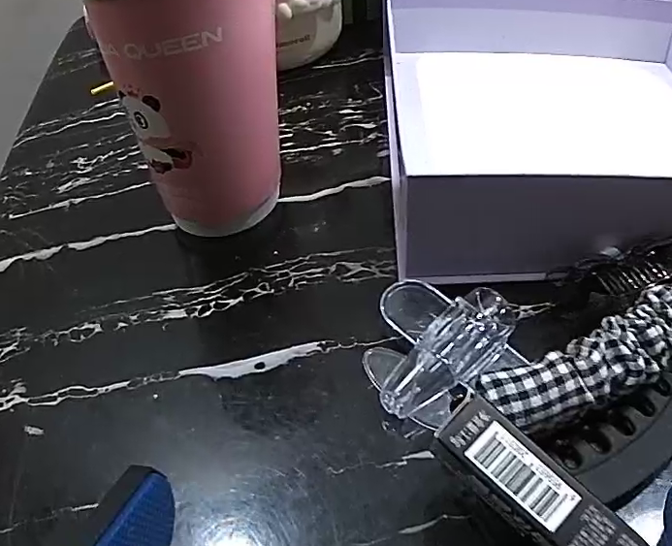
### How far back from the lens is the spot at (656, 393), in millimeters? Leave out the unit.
190

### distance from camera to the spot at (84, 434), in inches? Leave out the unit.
8.6

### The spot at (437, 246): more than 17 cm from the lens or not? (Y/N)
Y.

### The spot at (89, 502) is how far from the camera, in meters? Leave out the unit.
0.199

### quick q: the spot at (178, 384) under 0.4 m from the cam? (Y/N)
Y.

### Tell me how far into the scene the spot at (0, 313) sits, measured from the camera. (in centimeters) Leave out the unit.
27.0

